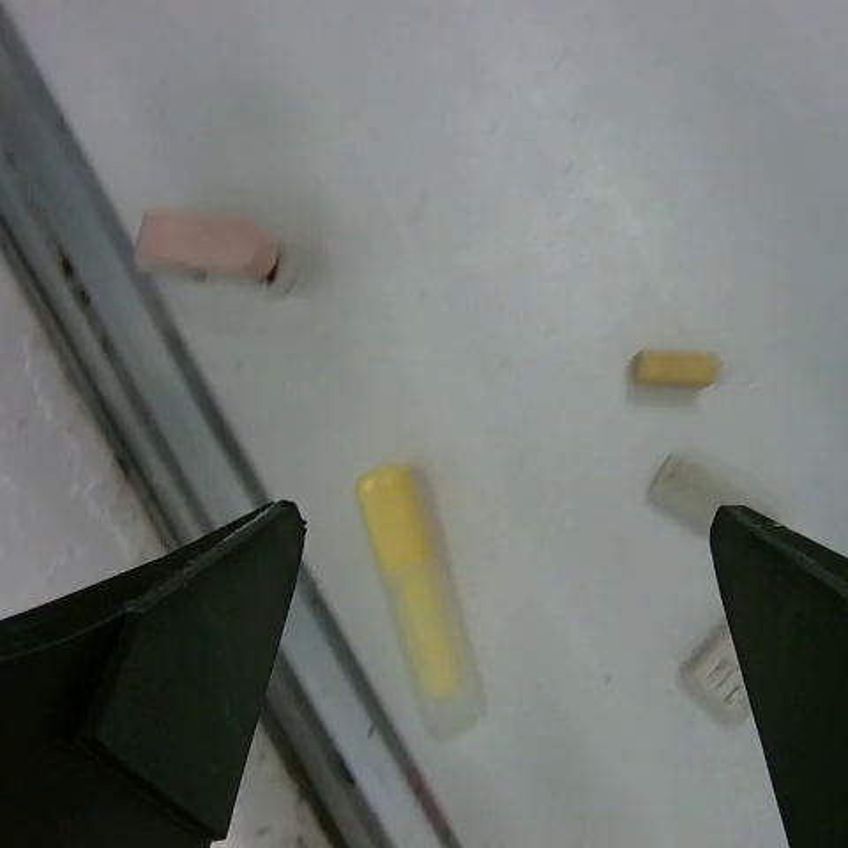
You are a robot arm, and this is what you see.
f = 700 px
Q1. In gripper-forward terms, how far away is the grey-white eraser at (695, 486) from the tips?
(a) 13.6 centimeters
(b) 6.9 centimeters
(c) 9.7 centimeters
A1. (c)

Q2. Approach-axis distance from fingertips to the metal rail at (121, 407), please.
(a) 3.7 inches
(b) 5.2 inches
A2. (b)

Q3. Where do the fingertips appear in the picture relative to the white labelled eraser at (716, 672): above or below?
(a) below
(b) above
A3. (b)

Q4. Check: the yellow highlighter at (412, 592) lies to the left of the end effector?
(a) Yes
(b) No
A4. (a)

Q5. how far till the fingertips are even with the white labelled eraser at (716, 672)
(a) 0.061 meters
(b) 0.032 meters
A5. (b)

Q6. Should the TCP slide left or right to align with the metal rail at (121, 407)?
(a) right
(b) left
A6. (b)

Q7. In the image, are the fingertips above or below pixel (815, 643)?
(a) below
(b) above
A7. (b)

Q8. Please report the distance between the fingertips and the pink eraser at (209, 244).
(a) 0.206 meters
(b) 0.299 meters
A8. (a)

